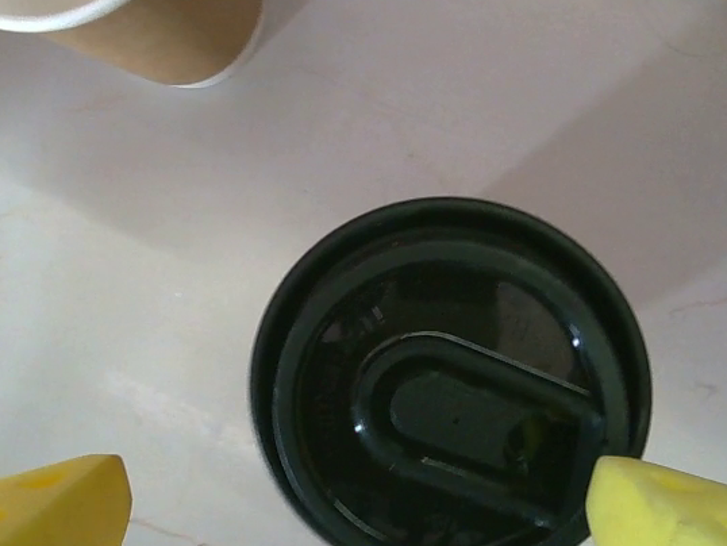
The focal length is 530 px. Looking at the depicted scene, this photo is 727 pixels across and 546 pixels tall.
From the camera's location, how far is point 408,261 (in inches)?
4.49

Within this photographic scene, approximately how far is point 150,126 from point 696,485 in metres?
0.216

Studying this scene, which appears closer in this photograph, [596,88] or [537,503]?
[537,503]

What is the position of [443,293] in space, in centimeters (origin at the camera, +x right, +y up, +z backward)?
(1.7, -0.5, -11.6)

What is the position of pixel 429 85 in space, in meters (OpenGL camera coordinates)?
(0.025, 0.071, -0.206)

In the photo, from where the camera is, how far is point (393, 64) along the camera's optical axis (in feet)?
0.679

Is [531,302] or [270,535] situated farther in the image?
[270,535]

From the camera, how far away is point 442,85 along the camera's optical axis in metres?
0.205

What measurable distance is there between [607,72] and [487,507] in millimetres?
164

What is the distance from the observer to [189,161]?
0.217 meters

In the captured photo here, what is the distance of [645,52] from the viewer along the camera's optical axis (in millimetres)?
197

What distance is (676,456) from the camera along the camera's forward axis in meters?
0.201

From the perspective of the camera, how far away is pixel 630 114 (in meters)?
0.198

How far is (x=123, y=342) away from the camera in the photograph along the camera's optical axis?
222mm

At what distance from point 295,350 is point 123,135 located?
0.504 feet

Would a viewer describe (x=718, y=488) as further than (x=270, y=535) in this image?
No

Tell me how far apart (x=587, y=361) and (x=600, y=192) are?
0.358 ft

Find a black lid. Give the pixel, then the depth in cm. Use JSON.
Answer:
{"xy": [449, 389], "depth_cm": 11.5}
